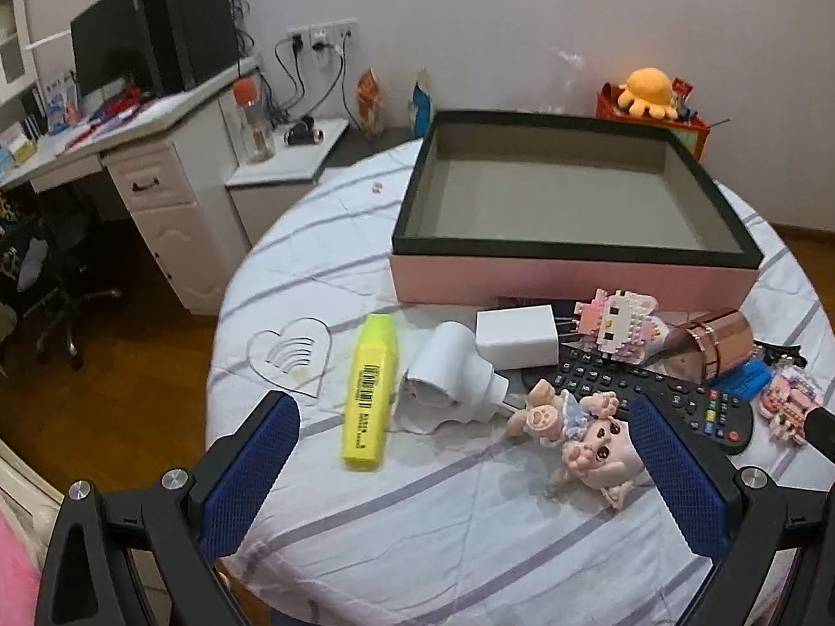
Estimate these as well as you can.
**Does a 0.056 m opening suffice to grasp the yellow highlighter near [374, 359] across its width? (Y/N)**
Y

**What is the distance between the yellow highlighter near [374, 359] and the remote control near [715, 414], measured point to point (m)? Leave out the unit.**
0.208

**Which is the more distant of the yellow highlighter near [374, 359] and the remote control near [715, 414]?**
yellow highlighter

